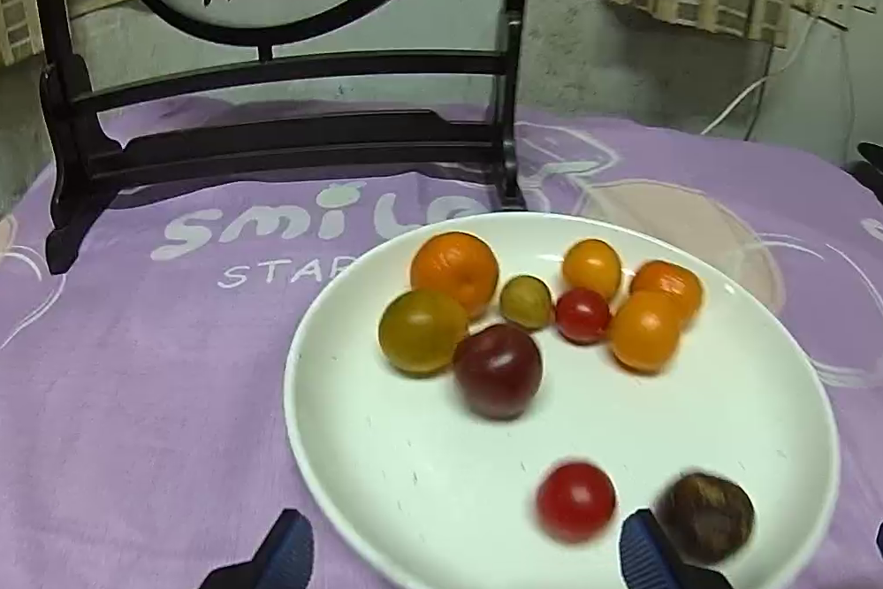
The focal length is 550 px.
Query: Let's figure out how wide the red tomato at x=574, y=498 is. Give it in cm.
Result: 2.8
